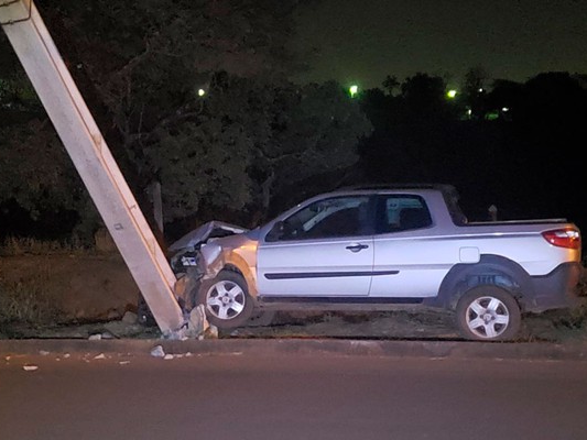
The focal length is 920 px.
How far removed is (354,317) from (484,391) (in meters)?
3.41

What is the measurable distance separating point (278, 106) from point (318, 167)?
210cm

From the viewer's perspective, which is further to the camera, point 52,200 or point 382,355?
point 52,200

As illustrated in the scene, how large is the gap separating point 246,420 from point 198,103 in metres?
10.6

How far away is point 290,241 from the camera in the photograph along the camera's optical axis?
10.4 m

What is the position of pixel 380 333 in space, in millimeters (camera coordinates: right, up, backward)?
(957, -1254, -10099)

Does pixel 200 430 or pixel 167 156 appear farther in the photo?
pixel 167 156

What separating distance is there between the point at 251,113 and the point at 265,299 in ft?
29.3

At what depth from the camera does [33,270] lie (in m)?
14.6

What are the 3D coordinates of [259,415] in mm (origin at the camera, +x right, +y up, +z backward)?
(-275, -1573, -7388)

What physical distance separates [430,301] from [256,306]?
6.60 ft

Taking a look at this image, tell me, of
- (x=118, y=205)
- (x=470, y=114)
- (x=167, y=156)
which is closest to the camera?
(x=118, y=205)

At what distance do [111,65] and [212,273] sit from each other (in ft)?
19.2

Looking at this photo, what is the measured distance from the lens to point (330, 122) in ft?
70.4

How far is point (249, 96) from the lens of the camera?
18518mm

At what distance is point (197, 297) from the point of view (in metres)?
10.6

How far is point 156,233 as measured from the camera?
15992mm

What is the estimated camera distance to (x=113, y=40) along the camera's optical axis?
48.0ft

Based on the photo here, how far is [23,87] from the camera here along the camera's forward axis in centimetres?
1551

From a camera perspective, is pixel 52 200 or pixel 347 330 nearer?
pixel 347 330

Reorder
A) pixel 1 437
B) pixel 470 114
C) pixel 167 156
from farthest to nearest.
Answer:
pixel 470 114, pixel 167 156, pixel 1 437

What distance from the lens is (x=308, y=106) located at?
21483 millimetres

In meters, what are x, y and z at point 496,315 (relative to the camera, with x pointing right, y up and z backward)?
(2.15, -1.01, -9.72)
